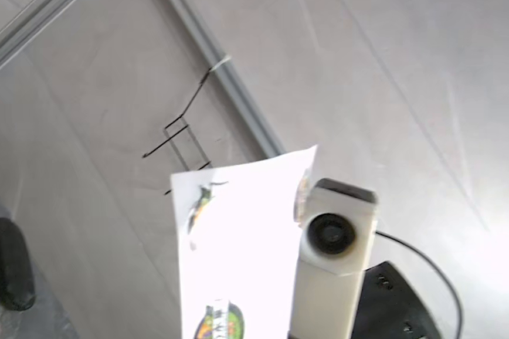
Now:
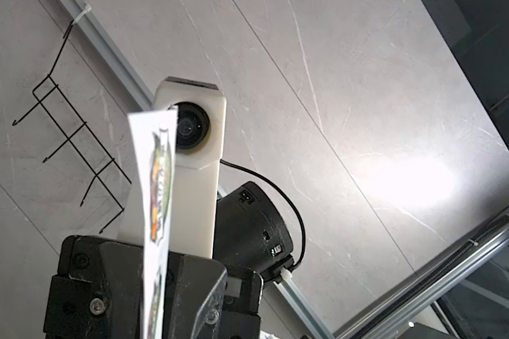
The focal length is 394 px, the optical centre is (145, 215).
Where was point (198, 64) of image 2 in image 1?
[331, 117]
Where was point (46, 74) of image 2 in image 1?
[179, 114]
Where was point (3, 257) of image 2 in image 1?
[115, 276]
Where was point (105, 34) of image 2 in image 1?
[240, 83]
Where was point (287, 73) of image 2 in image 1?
[433, 133]
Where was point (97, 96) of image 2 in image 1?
[223, 138]
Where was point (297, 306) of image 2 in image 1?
out of view
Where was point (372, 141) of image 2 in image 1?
out of view
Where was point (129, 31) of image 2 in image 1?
[264, 81]
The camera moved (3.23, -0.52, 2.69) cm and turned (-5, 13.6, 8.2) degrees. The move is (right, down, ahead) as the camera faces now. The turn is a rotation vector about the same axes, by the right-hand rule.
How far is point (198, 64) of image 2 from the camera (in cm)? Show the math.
Same point in image 1: (331, 117)
Lens distortion: small, but non-square pixels can throw off triangulation
Depth ≈ 68.4 cm
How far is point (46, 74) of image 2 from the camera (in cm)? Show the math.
Same point in image 1: (179, 114)
Lens distortion: small, but non-square pixels can throw off triangulation
Depth ≈ 68.4 cm
